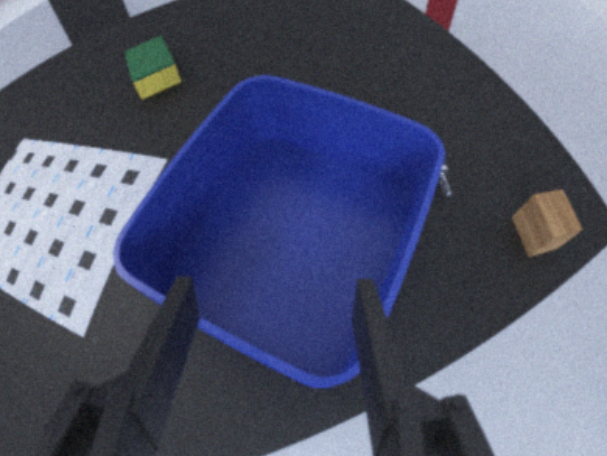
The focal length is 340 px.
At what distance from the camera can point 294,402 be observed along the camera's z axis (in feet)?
0.813

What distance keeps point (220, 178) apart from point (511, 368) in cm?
108.0

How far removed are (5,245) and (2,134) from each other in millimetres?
254

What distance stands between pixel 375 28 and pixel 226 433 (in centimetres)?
57.1

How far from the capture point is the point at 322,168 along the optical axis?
1.134 ft

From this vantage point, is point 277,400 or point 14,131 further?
point 14,131

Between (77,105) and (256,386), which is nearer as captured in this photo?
(256,386)

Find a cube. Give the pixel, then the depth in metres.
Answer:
(545, 223), 0.270 metres

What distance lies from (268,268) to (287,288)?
2.5cm

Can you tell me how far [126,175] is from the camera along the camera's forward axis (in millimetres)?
354

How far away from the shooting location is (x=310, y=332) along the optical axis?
271 millimetres

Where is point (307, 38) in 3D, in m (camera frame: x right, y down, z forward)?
(0.008, -0.287, 0.466)

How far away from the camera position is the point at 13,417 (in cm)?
22.6

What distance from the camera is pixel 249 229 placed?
1.034 feet

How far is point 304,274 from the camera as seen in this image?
0.294 m

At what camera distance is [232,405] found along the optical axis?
24.6 cm

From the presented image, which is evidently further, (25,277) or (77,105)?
(77,105)

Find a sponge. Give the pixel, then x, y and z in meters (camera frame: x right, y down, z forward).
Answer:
[151, 67], at (-0.196, -0.215, 0.390)

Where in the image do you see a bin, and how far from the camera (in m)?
(285,221), 0.318 m

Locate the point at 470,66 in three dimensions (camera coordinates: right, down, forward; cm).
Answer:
(25.3, -25.0, 44.3)
